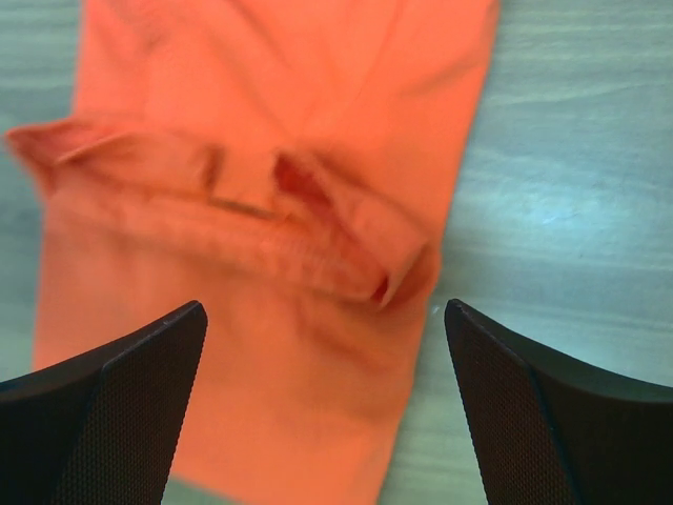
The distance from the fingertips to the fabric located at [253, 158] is 3.8 in.
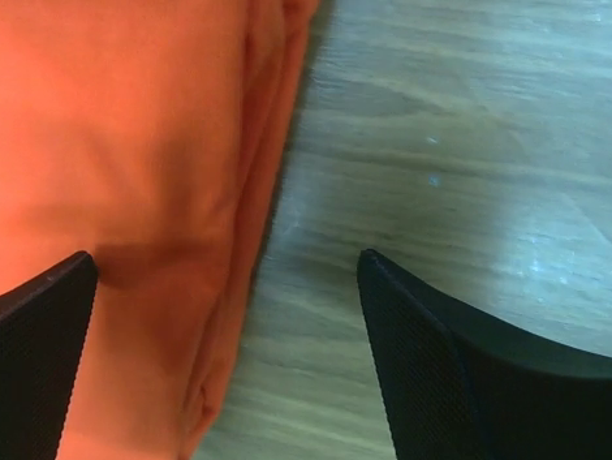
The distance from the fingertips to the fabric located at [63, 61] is 2.8 in.
